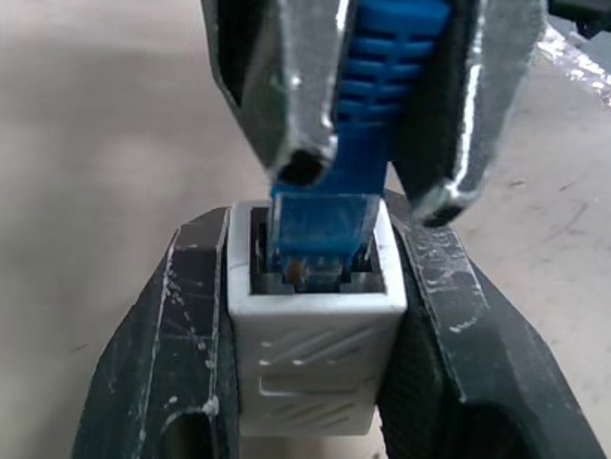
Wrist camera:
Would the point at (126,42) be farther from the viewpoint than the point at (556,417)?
Yes
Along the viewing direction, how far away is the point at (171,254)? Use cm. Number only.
7.7
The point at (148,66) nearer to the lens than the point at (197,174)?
No
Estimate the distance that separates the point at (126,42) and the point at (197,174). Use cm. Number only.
6.1
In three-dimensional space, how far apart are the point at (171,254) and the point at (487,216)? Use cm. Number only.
8.9
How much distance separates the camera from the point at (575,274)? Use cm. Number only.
13.3
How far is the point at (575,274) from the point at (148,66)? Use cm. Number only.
11.7
